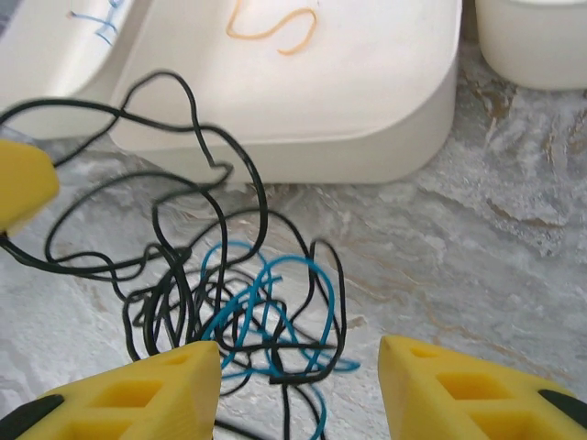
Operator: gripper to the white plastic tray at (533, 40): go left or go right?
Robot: For the white plastic tray at (533, 40), it's right.
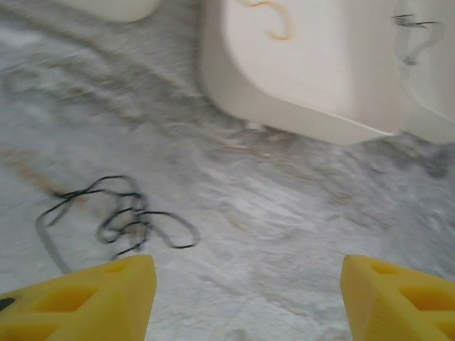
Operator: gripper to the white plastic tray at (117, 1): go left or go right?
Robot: For the white plastic tray at (117, 1), it's left.
